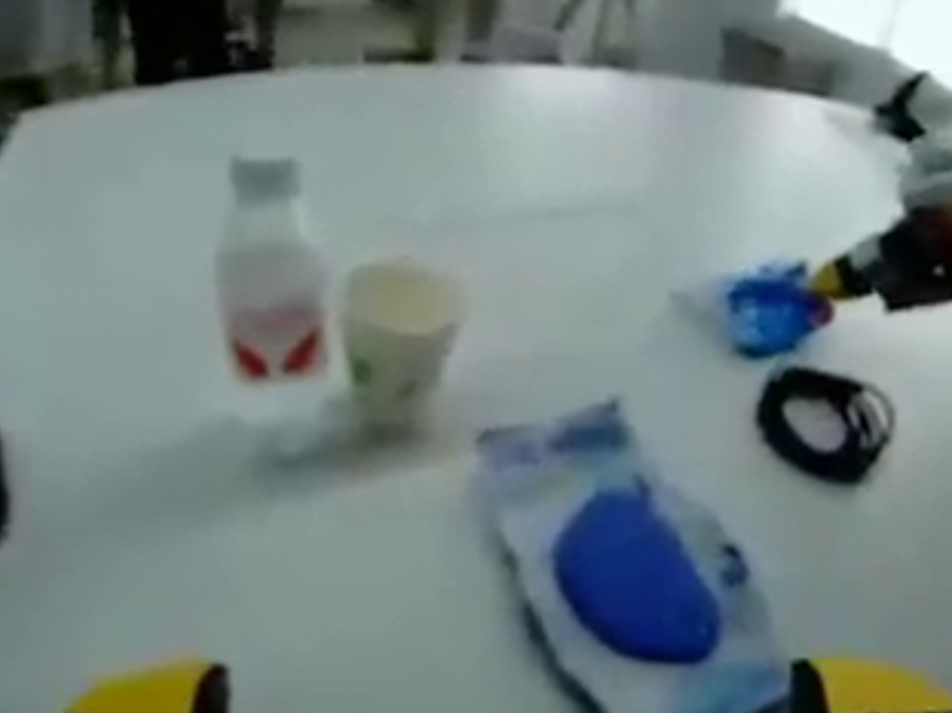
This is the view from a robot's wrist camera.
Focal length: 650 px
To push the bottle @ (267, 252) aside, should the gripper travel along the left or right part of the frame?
left

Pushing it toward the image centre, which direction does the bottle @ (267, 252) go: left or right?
right

